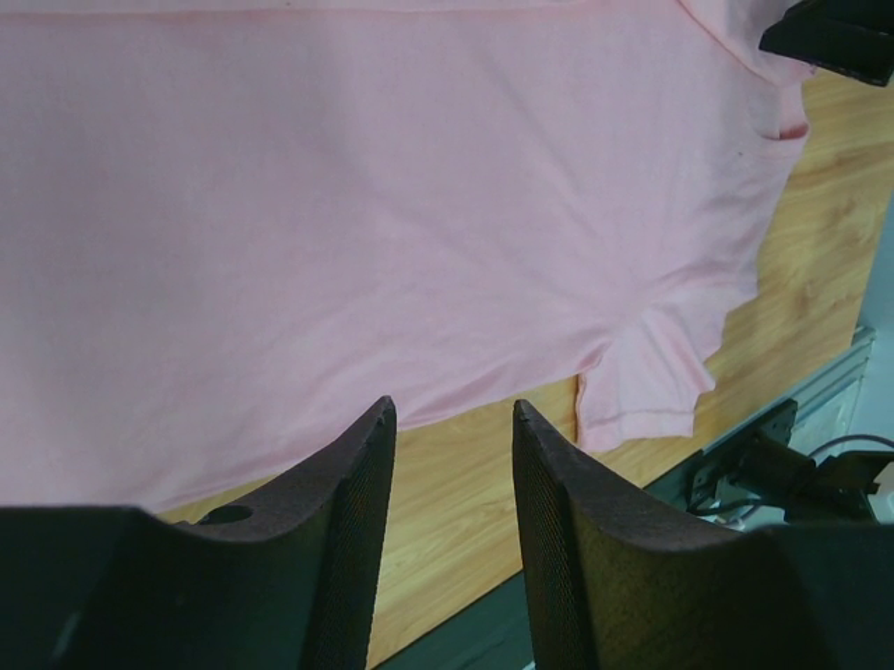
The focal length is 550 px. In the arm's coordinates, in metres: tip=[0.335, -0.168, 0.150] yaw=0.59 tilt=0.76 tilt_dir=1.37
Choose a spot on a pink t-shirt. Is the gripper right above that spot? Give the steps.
Pink t-shirt: at (284, 217)
Where the gripper would land: (291, 296)
Gap right in the picture ≈ 0.000 m
Gap up in the picture ≈ 0.037 m
Picture right, in the arm's axes = (cos(yaw), sin(yaw)) = (cos(0.59), sin(0.59)) = (0.831, 0.556)
Picture up, in the arm's axes = (-sin(yaw), cos(yaw)) = (-0.556, 0.831)
Move = gap right × picture right + gap up × picture up = 0.000 × (0.831, 0.556) + 0.037 × (-0.556, 0.831) = (-0.021, 0.031) m
Target = tip + move = (0.335, -0.168) + (-0.021, 0.031) = (0.314, -0.137) m
Length of the move = √((-0.021)² + 0.031²) = 0.037 m
Lined up (within 0.02 m)? 0.037 ≥ 0.02, so no
